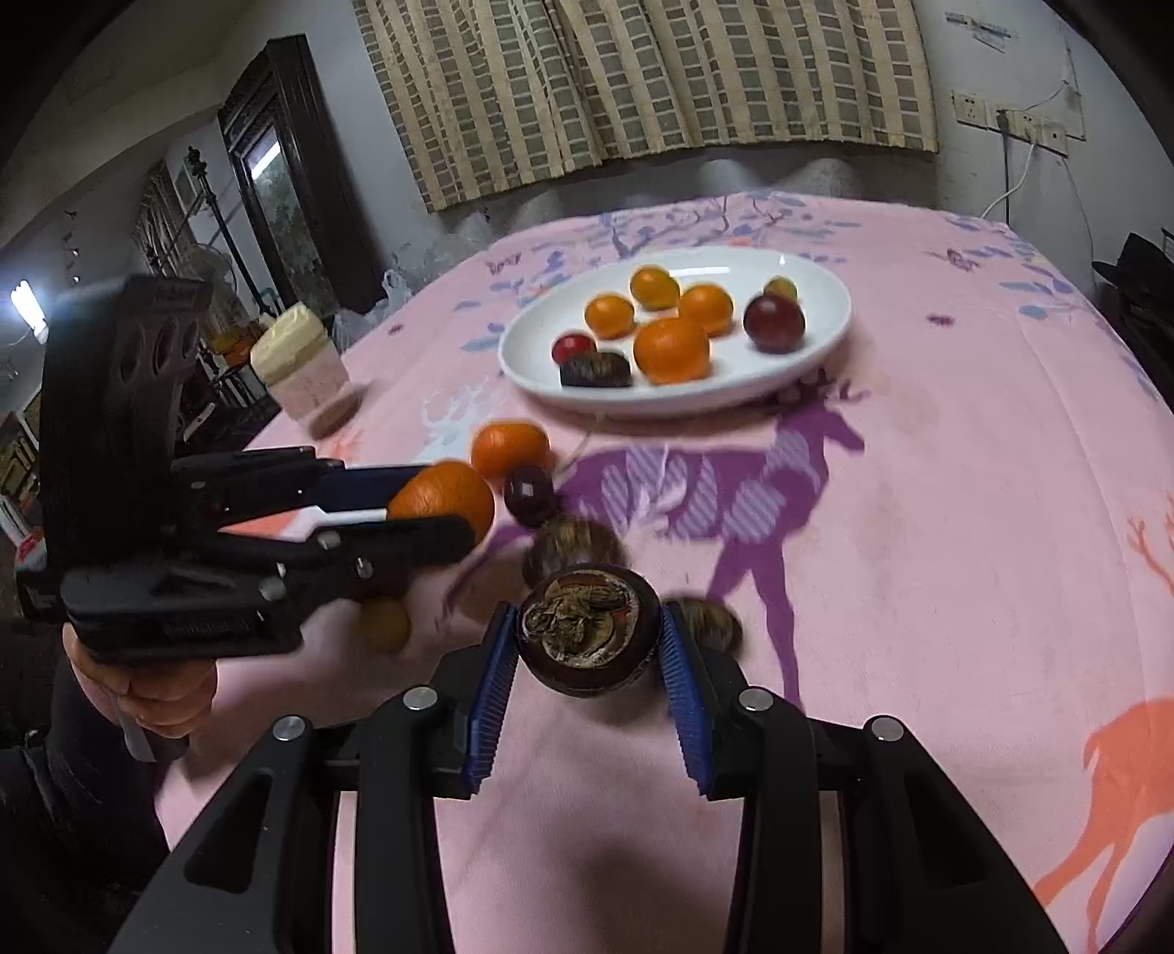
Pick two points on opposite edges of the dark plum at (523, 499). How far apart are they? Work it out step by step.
Real span ≈ 2.6 cm
Edges: (507, 510), (553, 482)
Span in pixels = √((553 - 507)² + (510 - 482)²) = 54 px
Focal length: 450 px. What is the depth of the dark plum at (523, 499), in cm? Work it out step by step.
Depth = focal length × real span / span in pixels = 450 × 2.6 / 54 = 21.7 cm
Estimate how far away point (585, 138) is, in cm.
76.6
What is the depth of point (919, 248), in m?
0.351
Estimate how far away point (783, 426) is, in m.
0.221
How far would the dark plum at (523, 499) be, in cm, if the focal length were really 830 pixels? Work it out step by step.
Depth = focal length × real span / span in pixels = 830 × 2.6 / 54 = 40.0 cm
